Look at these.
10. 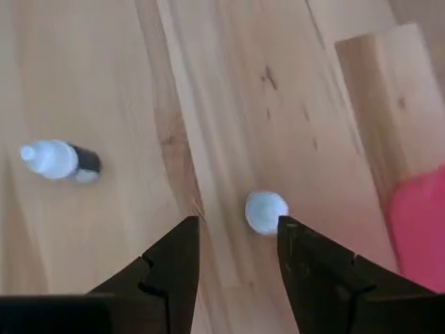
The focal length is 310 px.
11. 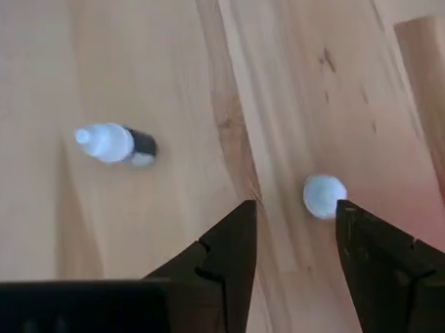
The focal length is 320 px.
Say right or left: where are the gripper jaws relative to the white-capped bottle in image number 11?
right
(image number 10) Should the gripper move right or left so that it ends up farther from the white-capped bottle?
right
